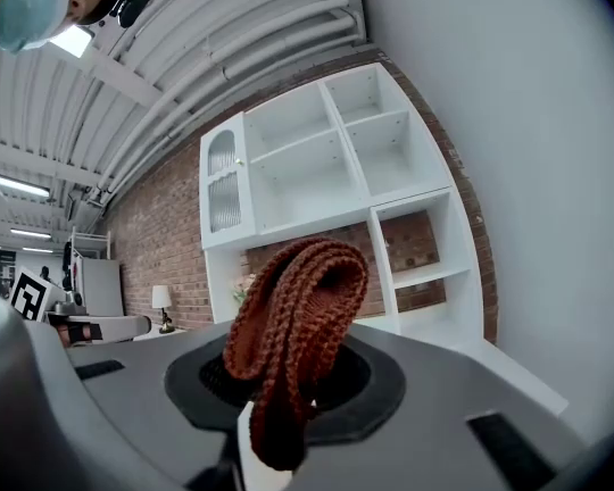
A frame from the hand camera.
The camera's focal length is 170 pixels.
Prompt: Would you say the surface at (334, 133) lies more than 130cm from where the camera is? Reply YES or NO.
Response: NO

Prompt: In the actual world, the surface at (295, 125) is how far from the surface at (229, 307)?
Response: 104.0cm

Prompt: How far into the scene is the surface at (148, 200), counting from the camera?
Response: 147.4cm

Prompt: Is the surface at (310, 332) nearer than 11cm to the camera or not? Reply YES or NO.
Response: YES

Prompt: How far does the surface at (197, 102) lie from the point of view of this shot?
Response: 103.4cm

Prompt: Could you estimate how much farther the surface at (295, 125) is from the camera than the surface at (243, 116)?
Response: 13.9cm

